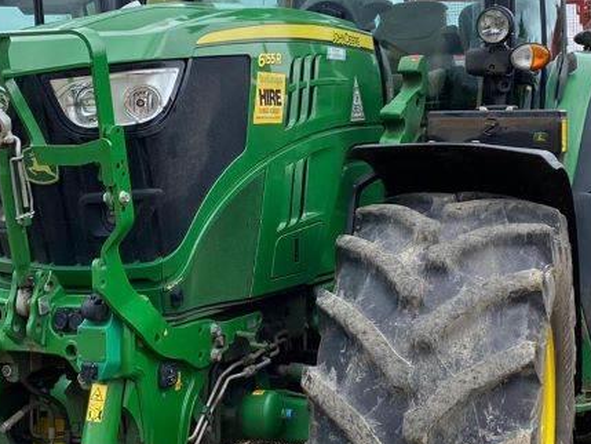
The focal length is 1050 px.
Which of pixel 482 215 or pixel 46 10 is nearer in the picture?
pixel 482 215

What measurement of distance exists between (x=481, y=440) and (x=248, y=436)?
0.83m

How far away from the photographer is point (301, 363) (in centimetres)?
323

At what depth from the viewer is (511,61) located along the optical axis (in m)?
3.29

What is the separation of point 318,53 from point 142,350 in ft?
3.47

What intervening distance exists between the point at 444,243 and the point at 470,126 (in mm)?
717

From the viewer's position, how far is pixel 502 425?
7.54 feet

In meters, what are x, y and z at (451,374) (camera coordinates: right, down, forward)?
(0.34, 0.33, 2.32)

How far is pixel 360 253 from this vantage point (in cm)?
255

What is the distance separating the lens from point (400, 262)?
2.48m

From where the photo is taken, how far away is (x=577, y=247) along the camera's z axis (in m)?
3.42

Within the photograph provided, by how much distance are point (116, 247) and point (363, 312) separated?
0.60m

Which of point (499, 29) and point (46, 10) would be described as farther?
point (46, 10)

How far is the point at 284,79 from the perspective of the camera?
2897 millimetres

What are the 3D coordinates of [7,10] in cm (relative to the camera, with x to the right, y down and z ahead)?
(-194, -143, 697)

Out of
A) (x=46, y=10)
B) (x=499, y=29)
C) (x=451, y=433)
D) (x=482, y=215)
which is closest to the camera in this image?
(x=451, y=433)

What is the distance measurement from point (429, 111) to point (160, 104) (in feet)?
3.99

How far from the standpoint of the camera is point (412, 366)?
231 centimetres

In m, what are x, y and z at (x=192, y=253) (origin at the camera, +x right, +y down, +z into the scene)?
(-0.26, 0.08, 2.66)

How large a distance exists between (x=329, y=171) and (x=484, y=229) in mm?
709

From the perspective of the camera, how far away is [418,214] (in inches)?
105

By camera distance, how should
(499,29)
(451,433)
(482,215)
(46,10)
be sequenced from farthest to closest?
(46,10), (499,29), (482,215), (451,433)

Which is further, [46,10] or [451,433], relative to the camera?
[46,10]
